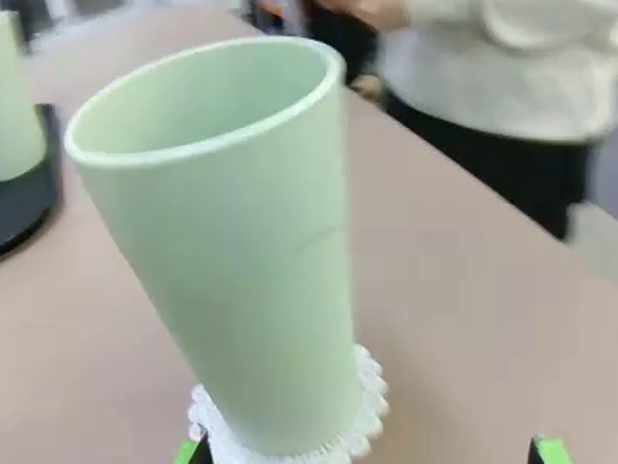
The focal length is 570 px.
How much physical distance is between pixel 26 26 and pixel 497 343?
13.957 ft

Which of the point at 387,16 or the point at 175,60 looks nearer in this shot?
the point at 175,60

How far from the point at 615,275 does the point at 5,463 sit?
1663 mm

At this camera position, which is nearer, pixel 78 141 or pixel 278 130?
pixel 278 130

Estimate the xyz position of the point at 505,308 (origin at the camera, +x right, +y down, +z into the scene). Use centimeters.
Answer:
(10.5, 4.0, 29.2)

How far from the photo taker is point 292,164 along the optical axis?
15.3 centimetres

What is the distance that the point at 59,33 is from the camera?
12.322ft

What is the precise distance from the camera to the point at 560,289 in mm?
295

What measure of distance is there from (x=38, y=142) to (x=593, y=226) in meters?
1.698

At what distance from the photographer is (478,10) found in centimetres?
50.9

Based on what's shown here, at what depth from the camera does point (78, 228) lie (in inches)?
16.99

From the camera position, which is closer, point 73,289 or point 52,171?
point 73,289

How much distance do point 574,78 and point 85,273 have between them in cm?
51.4

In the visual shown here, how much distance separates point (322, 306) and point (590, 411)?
0.142 m

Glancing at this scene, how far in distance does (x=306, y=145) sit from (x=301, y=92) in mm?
50

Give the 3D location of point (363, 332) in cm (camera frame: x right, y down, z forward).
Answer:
(2.8, 5.2, 29.6)

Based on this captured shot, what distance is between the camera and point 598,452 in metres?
0.215

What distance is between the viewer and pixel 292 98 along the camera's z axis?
0.204m

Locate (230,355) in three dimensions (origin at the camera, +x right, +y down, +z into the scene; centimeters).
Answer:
(-2.7, 4.2, 19.2)

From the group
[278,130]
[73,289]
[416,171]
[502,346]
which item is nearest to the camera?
[278,130]

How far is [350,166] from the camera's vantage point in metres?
0.431

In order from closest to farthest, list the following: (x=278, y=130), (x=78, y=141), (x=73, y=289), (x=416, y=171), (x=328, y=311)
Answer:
(x=278, y=130), (x=78, y=141), (x=328, y=311), (x=73, y=289), (x=416, y=171)

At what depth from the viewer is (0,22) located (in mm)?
456
